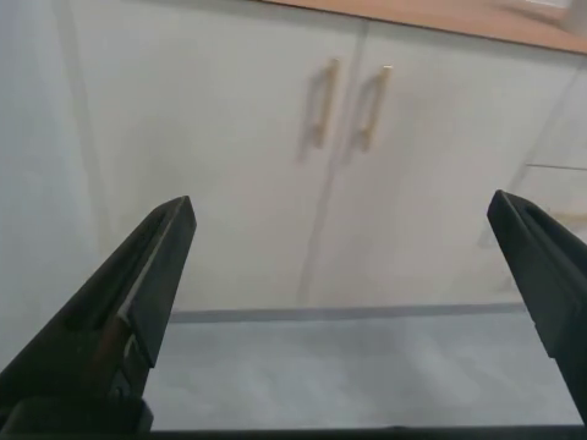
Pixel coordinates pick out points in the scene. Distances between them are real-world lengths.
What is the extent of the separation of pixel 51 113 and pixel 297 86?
356 mm

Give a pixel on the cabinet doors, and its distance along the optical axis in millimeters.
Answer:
(340,183), 738 millimeters

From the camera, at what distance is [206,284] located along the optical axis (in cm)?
85.1

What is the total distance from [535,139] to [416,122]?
260mm

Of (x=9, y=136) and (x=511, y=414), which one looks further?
(x=511, y=414)

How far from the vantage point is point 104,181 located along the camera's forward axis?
2.181ft

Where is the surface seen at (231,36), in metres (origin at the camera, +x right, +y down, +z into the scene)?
(-0.084, -0.252, 0.552)

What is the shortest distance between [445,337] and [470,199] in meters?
0.460

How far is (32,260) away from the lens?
1.832 feet

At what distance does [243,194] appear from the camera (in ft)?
2.371

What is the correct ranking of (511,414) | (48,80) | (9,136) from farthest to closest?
1. (511,414)
2. (48,80)
3. (9,136)

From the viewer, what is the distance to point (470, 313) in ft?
3.814

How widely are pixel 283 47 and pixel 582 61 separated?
0.509 meters

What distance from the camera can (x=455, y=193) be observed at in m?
0.796

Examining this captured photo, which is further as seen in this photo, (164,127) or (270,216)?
(270,216)

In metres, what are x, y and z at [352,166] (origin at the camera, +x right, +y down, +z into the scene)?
(0.108, -0.095, 0.718)

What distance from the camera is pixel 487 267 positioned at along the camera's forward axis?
96.8 centimetres

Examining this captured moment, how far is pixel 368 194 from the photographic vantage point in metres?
0.765
